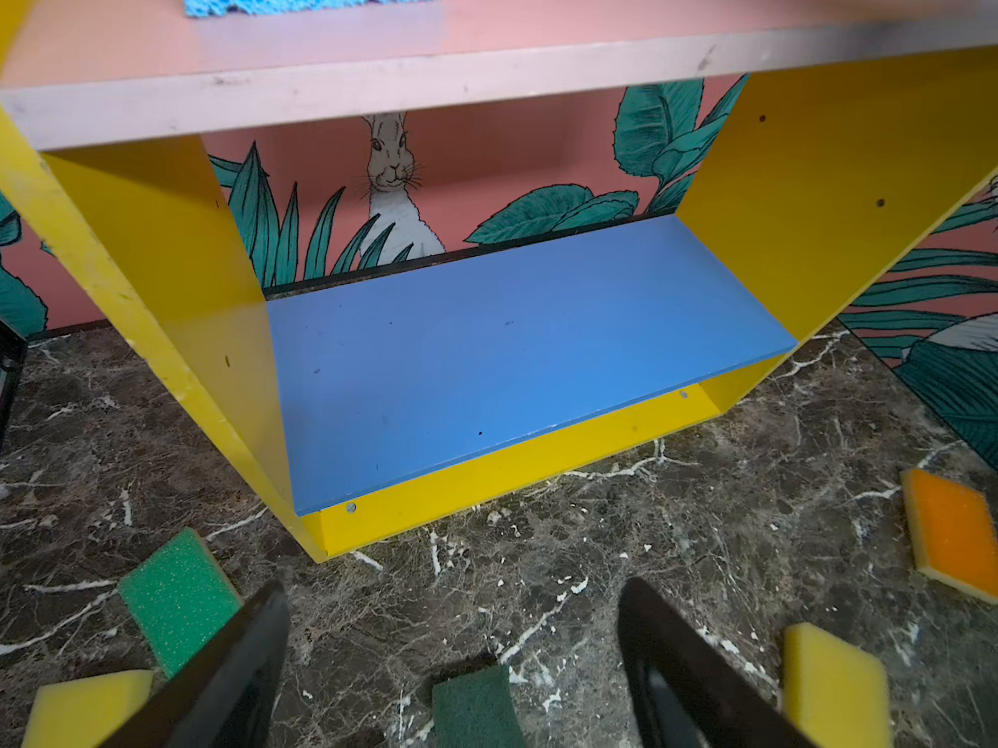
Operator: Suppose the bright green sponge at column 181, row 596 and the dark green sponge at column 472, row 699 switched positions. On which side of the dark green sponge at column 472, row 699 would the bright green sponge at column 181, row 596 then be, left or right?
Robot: right
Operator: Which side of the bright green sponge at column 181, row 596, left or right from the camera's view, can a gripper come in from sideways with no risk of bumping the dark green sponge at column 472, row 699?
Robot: left
